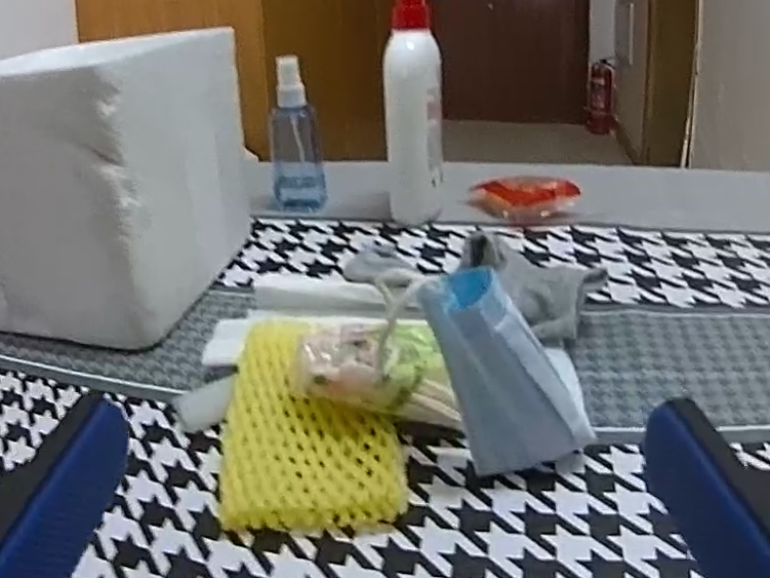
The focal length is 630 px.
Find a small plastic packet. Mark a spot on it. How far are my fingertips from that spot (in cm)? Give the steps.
Where the fingertips would meet: pixel (389, 393), depth: about 12.9 cm
Small plastic packet: pixel (517, 195), depth: about 46.1 cm
Ahead = object depth - fingertip depth = 46.1 - 12.9 = 33.2 cm
Right of the fingertips: about 9.8 cm
Down from the fingertips: about -5.5 cm
Distance = sqrt(ahead^2 + right^2 + down^2) = sqrt(33.2^2 + 9.8^2 + (-5.5)^2) = 35.1 cm
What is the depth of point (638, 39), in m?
2.78
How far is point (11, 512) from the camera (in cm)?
6.9
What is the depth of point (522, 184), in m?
0.47
